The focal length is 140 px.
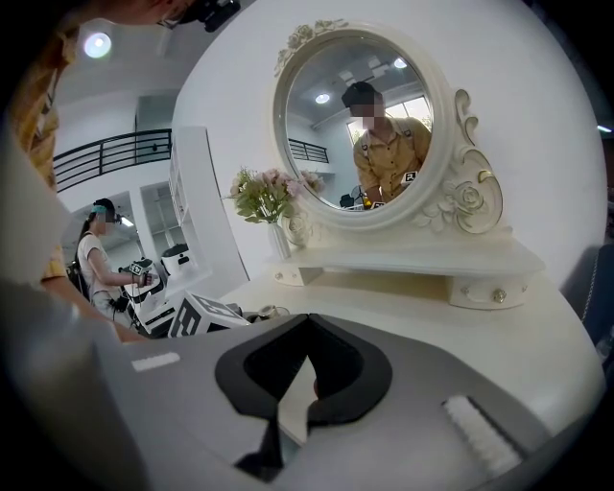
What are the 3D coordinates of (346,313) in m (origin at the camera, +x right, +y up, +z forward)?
(0.084, -0.153, 0.294)

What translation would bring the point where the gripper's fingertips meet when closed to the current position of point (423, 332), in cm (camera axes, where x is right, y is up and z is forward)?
(20.1, -9.7, 7.5)

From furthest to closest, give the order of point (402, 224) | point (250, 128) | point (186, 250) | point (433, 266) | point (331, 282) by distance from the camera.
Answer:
1. point (186, 250)
2. point (250, 128)
3. point (331, 282)
4. point (402, 224)
5. point (433, 266)

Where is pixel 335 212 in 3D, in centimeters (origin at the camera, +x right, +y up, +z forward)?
(7.9, 9.2, 41.5)

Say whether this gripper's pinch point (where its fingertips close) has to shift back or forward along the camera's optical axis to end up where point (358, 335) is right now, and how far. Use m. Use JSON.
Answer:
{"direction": "back", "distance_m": 0.035}

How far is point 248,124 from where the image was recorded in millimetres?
511

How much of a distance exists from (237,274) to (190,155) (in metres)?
0.965

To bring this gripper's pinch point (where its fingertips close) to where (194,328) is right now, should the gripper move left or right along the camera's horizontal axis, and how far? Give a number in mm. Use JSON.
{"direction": "left", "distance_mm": 105}

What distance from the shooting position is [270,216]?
1.527ft

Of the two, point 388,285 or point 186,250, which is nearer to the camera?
point 388,285

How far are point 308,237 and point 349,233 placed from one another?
161mm

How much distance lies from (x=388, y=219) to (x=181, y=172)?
1.215 metres

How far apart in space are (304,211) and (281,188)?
4.42 inches

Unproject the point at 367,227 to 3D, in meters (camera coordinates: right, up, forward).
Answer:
(0.155, 0.041, 0.359)

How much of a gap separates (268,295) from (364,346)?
44.2cm

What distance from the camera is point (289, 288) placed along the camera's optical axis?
46.8 centimetres

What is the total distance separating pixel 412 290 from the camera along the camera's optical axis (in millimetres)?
282

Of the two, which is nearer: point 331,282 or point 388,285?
point 388,285

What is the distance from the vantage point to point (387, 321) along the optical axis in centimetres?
23.6

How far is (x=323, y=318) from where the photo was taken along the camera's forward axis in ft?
0.309

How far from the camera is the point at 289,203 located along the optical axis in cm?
50.8

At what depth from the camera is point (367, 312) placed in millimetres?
276

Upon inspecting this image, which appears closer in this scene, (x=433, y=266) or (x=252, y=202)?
(x=433, y=266)

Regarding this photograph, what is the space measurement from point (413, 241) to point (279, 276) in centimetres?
41.9

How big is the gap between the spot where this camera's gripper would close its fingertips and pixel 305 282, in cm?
35.5

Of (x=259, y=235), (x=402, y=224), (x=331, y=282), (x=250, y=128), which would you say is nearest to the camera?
(x=402, y=224)

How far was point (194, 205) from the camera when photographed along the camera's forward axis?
81.9cm
